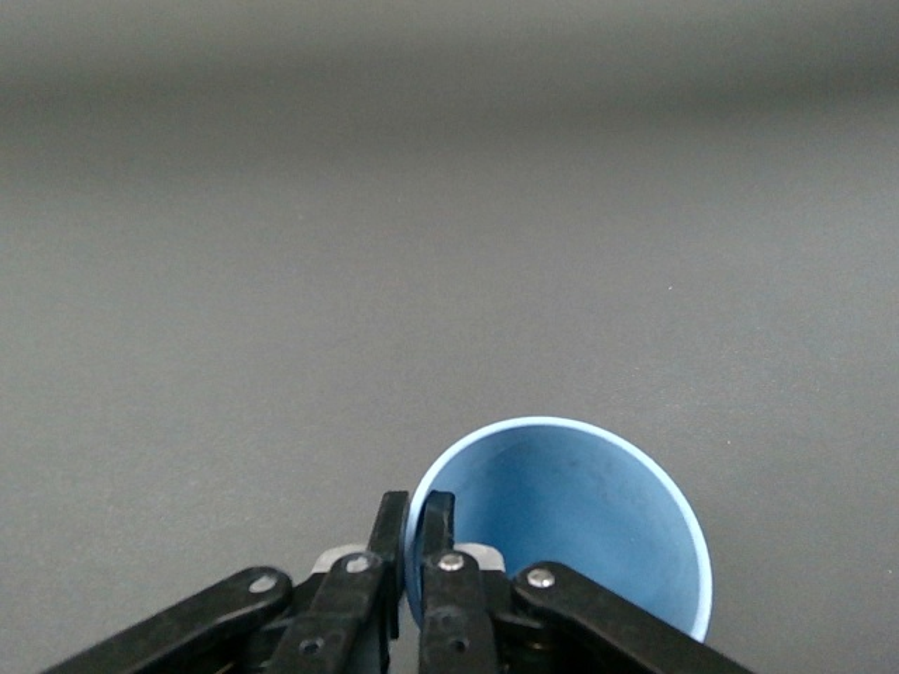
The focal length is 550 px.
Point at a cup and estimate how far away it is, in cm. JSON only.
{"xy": [548, 487], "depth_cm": 18.0}
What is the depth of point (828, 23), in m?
0.407
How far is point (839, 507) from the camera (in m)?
0.253
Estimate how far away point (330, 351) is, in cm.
27.6
